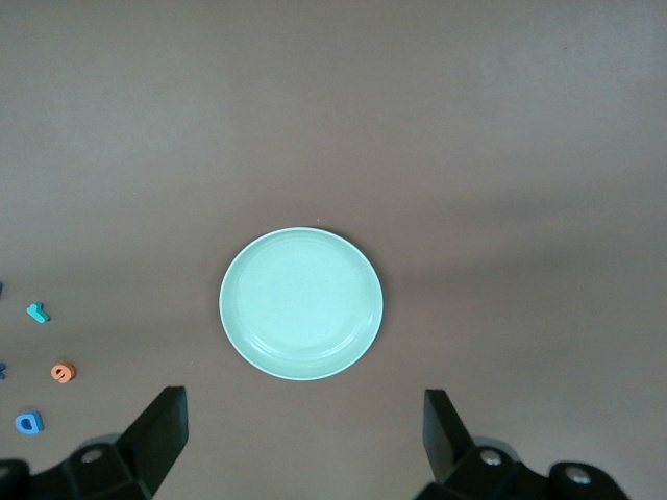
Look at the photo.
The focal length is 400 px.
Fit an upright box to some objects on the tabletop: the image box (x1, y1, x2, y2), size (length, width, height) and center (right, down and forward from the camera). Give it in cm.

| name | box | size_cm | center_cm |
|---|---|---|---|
| turquoise plate | [220, 227, 382, 380] | [19.2, 19.1, 2.0] | [-3.9, 6.8, 50.1] |

